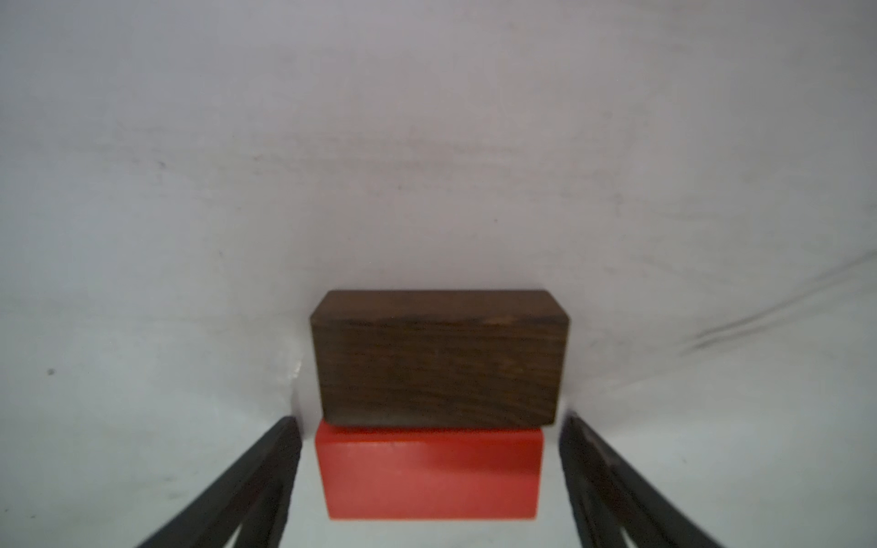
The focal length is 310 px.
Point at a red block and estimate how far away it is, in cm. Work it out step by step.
Position in the image: (394, 472)
Endpoints: (320, 470), (539, 477)
Span in pixels = √((539 - 320)² + (477 - 470)²) = 219 px
True span ≈ 6.0 cm
Distance from the camera = focal length × true span / span in pixels = 310 × 6.0 / 219 = 8.5 cm
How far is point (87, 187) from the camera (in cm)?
7.6
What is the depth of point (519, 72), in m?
0.066
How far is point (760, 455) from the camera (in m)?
0.097
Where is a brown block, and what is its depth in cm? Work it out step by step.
Position in the image: (427, 358)
Endpoints: (316, 358), (562, 359)
Span in pixels = √((562 - 316)² + (359 - 358)²) = 246 px
True span ≈ 5.9 cm
Distance from the camera = focal length × true span / span in pixels = 310 × 5.9 / 246 = 7.4 cm
